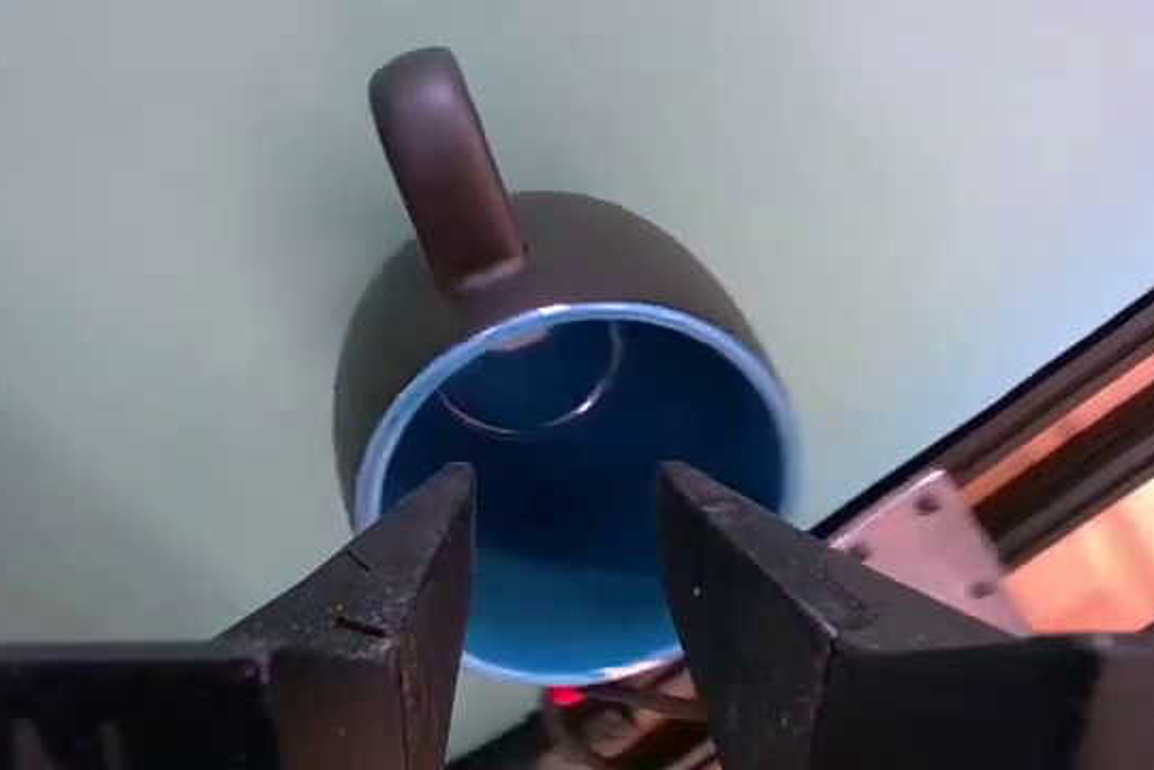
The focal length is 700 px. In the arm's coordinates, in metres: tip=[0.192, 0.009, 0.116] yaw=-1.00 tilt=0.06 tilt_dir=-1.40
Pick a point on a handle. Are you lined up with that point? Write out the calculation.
Handle: at (426, 118)
Spot straight below the gripper: (527, 295)
Gap right in the picture ≈ -0.024 m
Gap up in the picture ≈ 0.056 m
Picture right, in the arm's axes = (cos(yaw), sin(yaw)) = (cos(-1.00), sin(-1.00)) = (0.540, -0.841)
Picture up, in the arm's axes = (-sin(yaw), cos(yaw)) = (0.841, 0.540)
Move = gap right * picture right + gap up * picture up = -0.024 * (0.540, -0.841) + 0.056 * (0.841, 0.540) = (0.034, 0.050) m
New position = tip + move = (0.192, 0.009) + (0.034, 0.050) = (0.226, 0.059) m
Length of the move = sqrt(0.034^2 + 0.050^2) = 0.060 m
Lined up (within 0.02 m)? 0.060 >= 0.02, so no
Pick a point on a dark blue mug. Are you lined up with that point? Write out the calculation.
Dark blue mug: at (554, 360)
Spot straight below the gripper: (527, 295)
Gap right in the picture ≈ 0.009 m
Gap up in the picture ≈ -0.021 m
Picture right, in the arm's axes = (cos(yaw), sin(yaw)) = (cos(-1.00), sin(-1.00)) = (0.540, -0.841)
Picture up, in the arm's axes = (-sin(yaw), cos(yaw)) = (0.841, 0.540)
Move = gap right * picture right + gap up * picture up = 0.009 * (0.540, -0.841) + (-0.021) * (0.841, 0.540) = (-0.013, -0.019) m
New position = tip + move = (0.192, 0.009) + (-0.013, -0.019) = (0.179, -0.010) m
Length of the move = sqrt((-0.013)^2 + (-0.019)^2) = 0.023 m
Lined up (within 0.02 m)? 0.023 >= 0.02, so no
